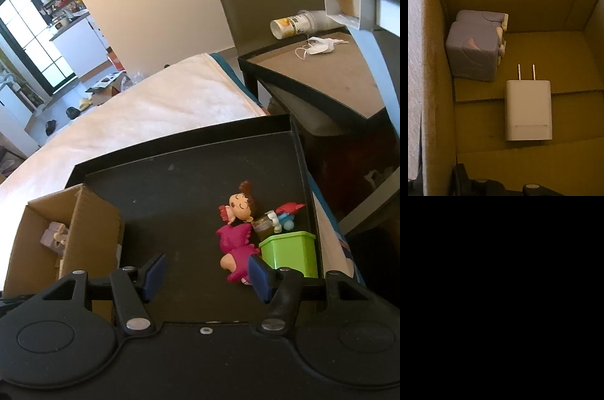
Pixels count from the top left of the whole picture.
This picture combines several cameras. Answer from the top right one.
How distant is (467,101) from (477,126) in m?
0.022

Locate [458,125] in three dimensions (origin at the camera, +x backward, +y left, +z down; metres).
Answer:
(-0.188, 0.038, 0.022)

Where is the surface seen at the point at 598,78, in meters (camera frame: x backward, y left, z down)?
(-0.215, -0.090, -0.020)

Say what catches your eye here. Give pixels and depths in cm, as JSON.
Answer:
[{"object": "open brown cardboard box", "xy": [430, 66], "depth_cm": 11.3}, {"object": "grey-lilac cube-shaped travel adapter", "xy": [473, 51], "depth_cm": 16.7}]

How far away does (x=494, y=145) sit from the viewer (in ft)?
0.610

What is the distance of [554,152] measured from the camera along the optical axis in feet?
0.611

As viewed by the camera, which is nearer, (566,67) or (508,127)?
(508,127)

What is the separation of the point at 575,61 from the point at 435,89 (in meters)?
0.151

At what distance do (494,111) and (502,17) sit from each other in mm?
76

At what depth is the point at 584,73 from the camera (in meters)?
0.215

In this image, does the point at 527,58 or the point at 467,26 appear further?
the point at 527,58

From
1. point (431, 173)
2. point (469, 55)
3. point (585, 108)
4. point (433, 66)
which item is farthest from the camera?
point (585, 108)

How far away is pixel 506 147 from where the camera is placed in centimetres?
18.6

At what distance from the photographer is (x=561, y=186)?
7.05 inches

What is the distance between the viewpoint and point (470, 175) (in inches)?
6.81

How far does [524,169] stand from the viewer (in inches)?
7.06

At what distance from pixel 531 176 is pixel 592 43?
0.446 feet

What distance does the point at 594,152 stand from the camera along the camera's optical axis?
0.625 feet
